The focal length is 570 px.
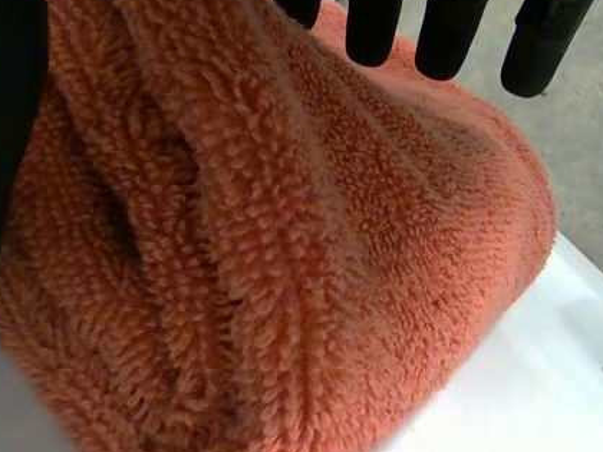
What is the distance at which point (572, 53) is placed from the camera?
2.183 ft

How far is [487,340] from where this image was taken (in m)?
0.23

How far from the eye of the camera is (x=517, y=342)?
252 millimetres

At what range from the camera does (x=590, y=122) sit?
0.64 m

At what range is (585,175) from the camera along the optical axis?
0.64m

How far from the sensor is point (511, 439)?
0.607ft

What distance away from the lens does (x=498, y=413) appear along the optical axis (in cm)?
19.3

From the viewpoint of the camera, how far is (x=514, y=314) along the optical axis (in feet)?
0.91

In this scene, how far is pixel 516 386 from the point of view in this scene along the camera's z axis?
0.22 meters
